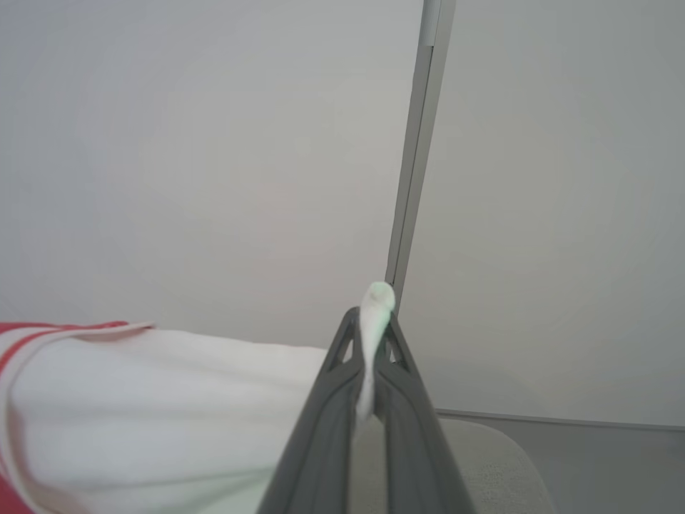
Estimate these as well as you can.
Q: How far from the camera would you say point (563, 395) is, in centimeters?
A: 65.8 cm.
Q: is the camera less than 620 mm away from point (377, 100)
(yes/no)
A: Yes.
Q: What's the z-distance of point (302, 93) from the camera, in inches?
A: 17.1 in.
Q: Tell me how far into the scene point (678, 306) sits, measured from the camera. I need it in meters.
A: 0.544 m.
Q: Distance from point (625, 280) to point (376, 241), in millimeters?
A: 419 mm.
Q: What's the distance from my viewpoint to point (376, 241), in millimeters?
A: 512 mm.
